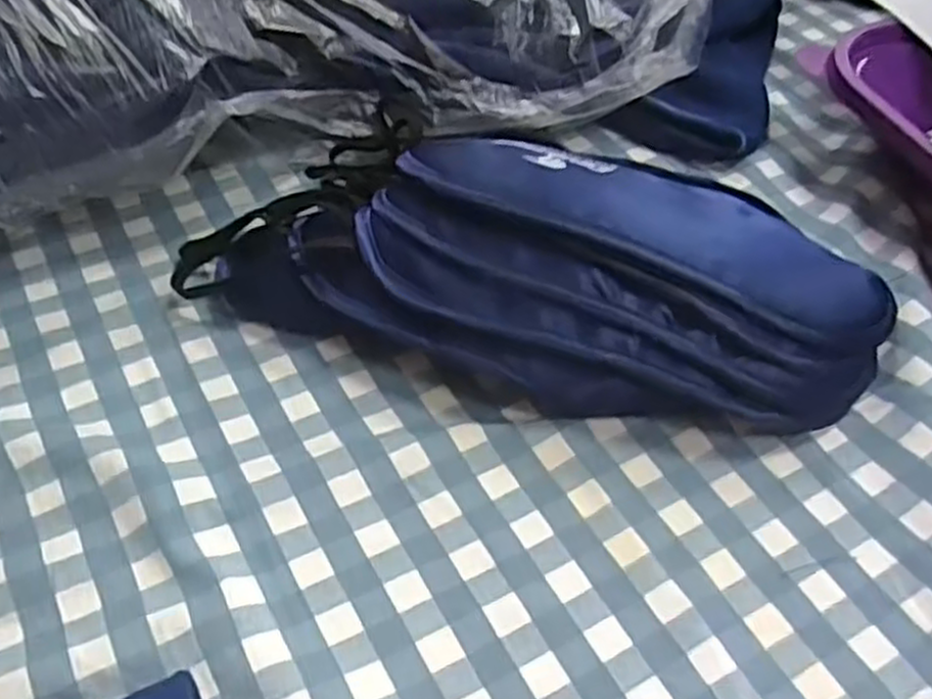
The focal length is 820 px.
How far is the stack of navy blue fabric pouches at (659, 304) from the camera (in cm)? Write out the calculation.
Edges: (358, 233), (890, 335)
Physical span ≈ 18.2 cm
Span in pixels = sqrt((890 - 358)^2 + (335 - 233)^2) = 542 px
Distance from the camera = focal length * physical span / span in pixels = 820 * 18.2 / 542 = 27.5 cm
